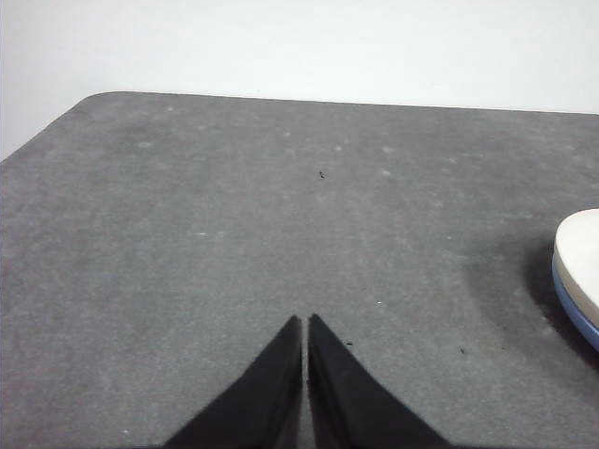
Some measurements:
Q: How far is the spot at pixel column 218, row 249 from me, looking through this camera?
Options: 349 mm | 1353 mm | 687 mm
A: 349 mm
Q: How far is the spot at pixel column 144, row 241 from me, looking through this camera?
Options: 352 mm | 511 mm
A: 352 mm
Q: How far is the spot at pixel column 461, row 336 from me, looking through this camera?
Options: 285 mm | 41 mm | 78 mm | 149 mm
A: 285 mm
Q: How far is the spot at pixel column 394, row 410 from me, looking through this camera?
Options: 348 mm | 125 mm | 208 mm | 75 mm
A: 75 mm
